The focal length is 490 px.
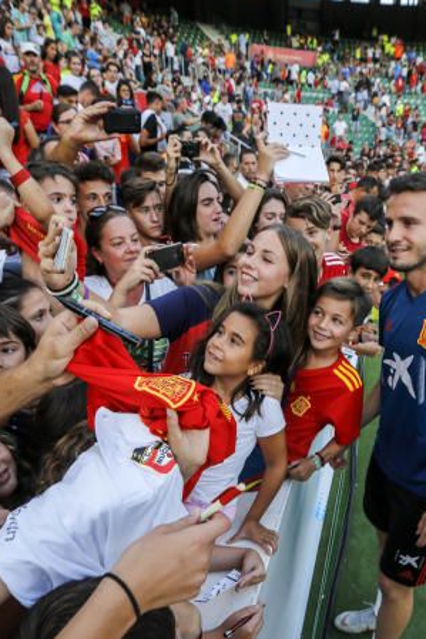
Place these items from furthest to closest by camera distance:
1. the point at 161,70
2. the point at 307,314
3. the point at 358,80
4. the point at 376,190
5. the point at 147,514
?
1. the point at 358,80
2. the point at 161,70
3. the point at 376,190
4. the point at 307,314
5. the point at 147,514

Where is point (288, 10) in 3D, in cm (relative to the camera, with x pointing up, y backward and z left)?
(1691, -2914, -430)

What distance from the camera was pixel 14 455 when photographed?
178cm

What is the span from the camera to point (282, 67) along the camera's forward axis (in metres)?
25.1

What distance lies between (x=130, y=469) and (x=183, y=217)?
2.45 m

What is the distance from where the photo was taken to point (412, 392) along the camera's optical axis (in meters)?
1.94

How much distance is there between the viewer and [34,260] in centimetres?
276

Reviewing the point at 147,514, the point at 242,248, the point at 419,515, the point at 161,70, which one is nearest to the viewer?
the point at 147,514

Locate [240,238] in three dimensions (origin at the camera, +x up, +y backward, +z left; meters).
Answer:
(0.41, -2.61, -0.15)

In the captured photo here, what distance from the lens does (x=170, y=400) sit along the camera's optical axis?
131cm

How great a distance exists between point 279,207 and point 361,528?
2.34m

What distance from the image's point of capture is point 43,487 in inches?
59.3

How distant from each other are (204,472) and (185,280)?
123cm

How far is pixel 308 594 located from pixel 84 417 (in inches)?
59.7

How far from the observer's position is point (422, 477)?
1.94m

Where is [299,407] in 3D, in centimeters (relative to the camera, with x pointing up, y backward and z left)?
(-43, -231, -42)

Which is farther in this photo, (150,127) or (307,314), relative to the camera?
(150,127)

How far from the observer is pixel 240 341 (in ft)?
6.06

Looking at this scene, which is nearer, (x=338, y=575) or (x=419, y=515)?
(x=419, y=515)

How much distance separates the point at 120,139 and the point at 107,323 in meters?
4.93

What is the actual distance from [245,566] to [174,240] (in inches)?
94.1

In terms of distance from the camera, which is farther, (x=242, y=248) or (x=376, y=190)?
(x=376, y=190)

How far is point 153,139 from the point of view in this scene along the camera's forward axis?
6.38 meters
